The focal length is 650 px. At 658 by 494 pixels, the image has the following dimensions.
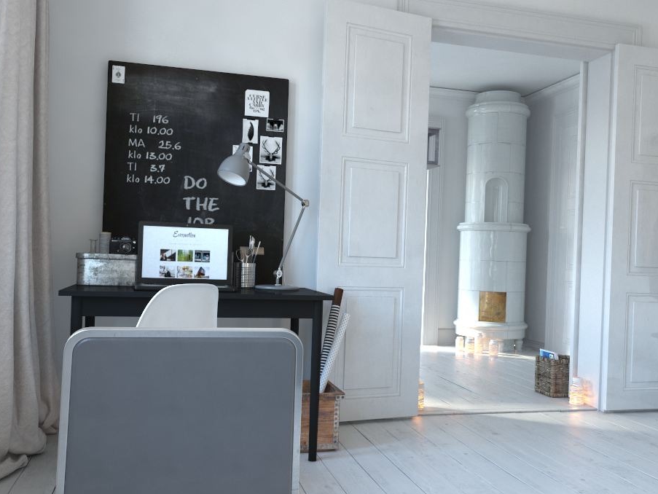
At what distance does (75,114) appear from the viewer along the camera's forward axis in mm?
3376

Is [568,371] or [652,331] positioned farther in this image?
[568,371]

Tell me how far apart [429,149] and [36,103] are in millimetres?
3169

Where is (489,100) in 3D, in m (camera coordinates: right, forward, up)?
(1.69, 6.80, 1.54)

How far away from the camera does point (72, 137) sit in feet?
11.1

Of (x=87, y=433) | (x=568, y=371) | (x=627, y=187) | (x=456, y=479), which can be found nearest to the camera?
(x=87, y=433)

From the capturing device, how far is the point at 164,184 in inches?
135

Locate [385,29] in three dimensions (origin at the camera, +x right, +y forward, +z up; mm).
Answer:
(317, 3668, 1229)

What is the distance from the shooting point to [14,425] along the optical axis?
2718 mm

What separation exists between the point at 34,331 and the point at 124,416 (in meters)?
1.96

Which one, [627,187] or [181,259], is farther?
[627,187]

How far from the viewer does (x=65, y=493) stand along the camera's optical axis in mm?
1175

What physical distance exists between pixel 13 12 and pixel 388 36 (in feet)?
6.40

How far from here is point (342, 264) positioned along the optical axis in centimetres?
357

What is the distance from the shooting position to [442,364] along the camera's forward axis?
576 centimetres

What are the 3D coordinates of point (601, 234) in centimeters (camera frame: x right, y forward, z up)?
(177, 419, 8)

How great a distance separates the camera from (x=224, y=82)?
351 centimetres

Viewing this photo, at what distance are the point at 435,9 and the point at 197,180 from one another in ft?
5.70

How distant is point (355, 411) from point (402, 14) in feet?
7.45

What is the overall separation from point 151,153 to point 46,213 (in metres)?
0.64

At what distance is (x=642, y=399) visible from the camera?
13.5 ft

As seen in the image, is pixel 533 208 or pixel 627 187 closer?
pixel 627 187

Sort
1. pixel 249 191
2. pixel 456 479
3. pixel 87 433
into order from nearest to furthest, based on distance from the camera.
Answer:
pixel 87 433 < pixel 456 479 < pixel 249 191
